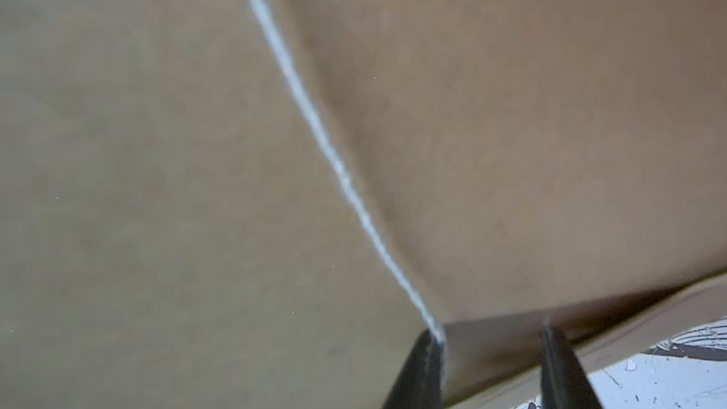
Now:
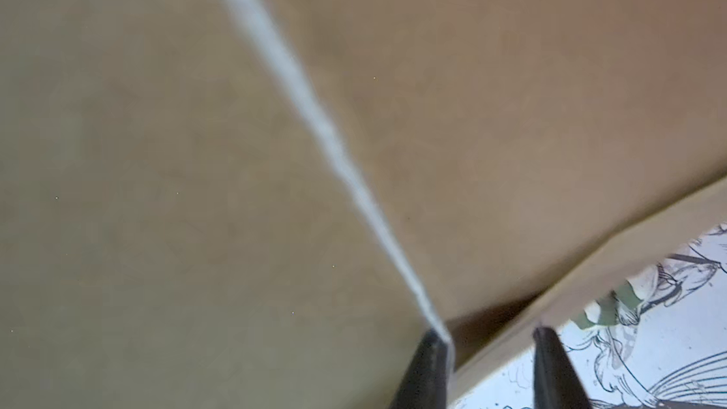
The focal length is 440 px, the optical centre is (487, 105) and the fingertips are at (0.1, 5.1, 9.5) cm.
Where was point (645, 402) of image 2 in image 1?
[660, 345]
